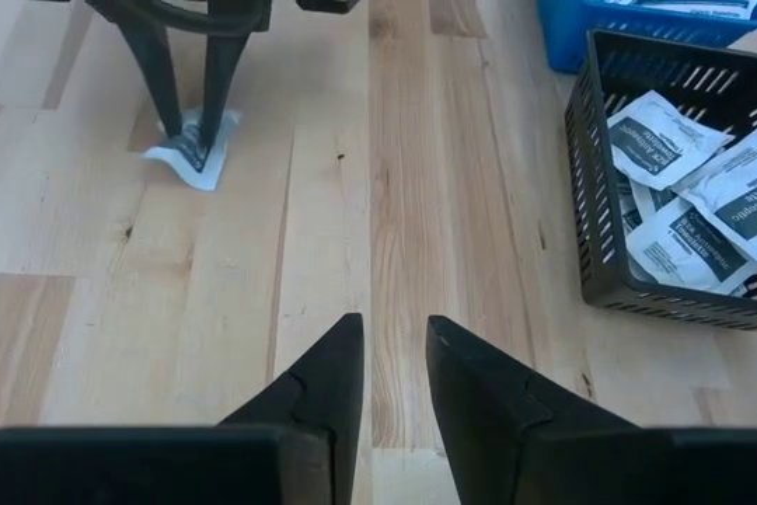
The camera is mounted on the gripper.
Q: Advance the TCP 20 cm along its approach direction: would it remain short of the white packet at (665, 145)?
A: no
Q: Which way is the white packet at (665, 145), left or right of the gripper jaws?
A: right
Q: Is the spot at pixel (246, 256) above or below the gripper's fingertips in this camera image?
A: above
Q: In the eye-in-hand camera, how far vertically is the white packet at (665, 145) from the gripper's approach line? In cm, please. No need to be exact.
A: up by 3 cm
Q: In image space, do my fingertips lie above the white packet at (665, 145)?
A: no
